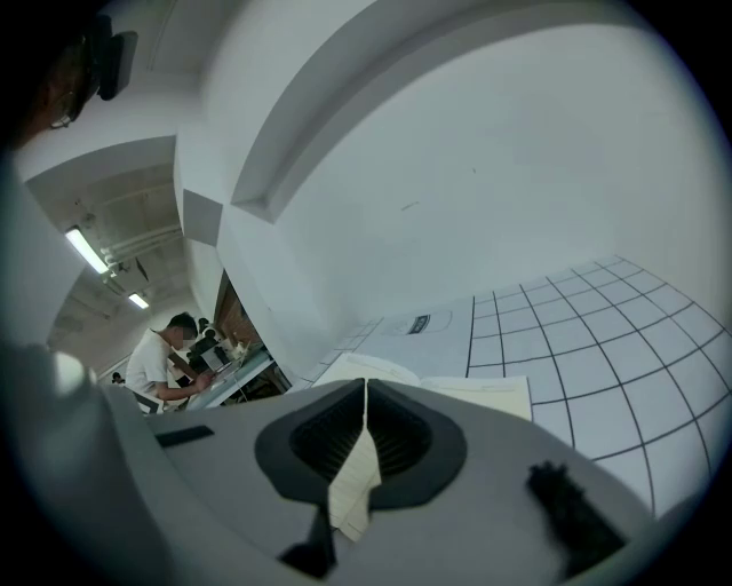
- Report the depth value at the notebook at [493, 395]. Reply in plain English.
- From the lens, the notebook at [493, 395] is about 6.1 inches away.
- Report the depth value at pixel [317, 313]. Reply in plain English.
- From the lens, pixel [317, 313] is about 30.9 inches away.
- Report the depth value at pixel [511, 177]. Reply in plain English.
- From the lens, pixel [511, 177] is about 10.4 inches away.
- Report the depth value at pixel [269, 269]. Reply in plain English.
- From the lens, pixel [269, 269] is about 26.2 inches away.
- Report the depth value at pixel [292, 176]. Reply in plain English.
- From the lens, pixel [292, 176] is about 21.6 inches away.
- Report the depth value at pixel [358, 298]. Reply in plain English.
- From the lens, pixel [358, 298] is about 24.7 inches away.
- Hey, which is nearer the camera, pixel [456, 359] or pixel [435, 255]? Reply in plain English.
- Depth-wise, of pixel [456, 359] and pixel [435, 255], the nearer is pixel [456, 359].
